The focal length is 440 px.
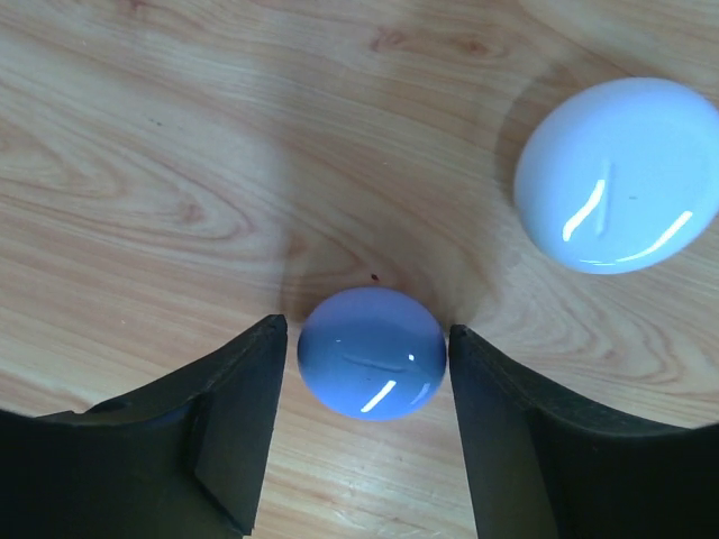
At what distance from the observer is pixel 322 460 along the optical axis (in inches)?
7.64

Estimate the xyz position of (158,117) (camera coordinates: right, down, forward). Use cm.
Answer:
(-6.0, -4.5, 12.5)

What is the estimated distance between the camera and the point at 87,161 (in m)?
0.134

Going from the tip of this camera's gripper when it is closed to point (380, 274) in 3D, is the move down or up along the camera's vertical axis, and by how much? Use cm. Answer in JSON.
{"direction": "up", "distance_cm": 1.8}

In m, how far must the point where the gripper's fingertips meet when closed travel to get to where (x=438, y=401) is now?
0.047

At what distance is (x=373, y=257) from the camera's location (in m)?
0.141

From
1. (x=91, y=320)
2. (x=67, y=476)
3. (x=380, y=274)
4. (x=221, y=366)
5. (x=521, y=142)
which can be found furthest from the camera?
(x=91, y=320)

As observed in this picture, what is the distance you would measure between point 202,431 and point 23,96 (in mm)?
117

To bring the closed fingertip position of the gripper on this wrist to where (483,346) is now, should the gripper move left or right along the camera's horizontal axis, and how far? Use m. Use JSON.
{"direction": "right", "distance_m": 0.031}

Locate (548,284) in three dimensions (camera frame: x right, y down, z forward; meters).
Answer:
(0.058, 0.004, 0.140)

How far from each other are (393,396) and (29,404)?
0.171 m

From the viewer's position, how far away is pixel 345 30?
110mm

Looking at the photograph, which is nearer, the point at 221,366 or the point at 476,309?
the point at 221,366

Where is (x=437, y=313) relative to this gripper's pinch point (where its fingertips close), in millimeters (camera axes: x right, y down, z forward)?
(25, -5, 0)

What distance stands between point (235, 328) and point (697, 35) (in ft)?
0.522

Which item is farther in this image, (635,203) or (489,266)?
(489,266)

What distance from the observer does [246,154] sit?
12.8 centimetres

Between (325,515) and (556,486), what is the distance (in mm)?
185

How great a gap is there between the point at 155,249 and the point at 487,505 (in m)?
0.126

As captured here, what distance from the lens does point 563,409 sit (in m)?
0.075

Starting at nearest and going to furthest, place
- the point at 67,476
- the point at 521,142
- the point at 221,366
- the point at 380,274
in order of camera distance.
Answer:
1. the point at 67,476
2. the point at 221,366
3. the point at 521,142
4. the point at 380,274

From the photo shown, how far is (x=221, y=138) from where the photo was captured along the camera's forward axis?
4.98 inches

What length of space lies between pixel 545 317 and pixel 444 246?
0.043 m

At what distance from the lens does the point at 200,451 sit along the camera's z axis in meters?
0.076

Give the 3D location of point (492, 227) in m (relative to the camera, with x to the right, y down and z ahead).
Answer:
(0.038, -0.014, 0.132)

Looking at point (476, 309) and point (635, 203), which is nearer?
point (635, 203)

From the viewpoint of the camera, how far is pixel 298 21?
0.110 m
